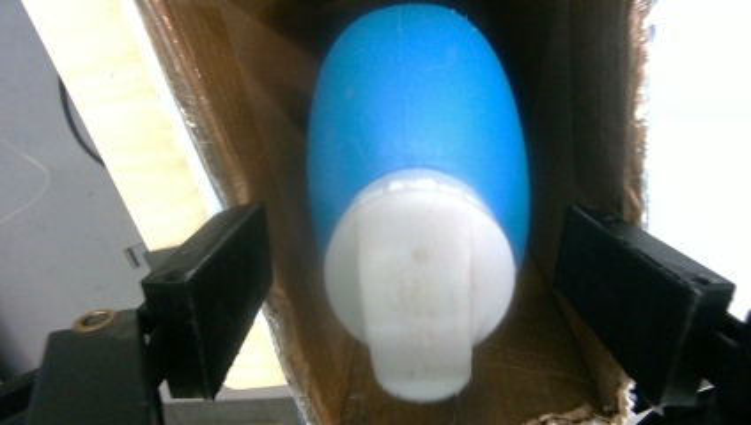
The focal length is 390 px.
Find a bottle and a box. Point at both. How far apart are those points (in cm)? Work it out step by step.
Bottle: pixel (418, 183), depth ≈ 6.3 cm
Box: pixel (241, 48), depth ≈ 11.4 cm
Difference across the image ≈ 6.4 cm
Depth difference = 11.4 − 6.3 = 5.1 cm
Straight-line distance = √(difference across the image² + depth difference²) = √(6.4² + 5.1²) = 8.2 cm
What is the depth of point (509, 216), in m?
0.073
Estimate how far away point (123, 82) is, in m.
0.272
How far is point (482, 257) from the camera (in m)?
0.062
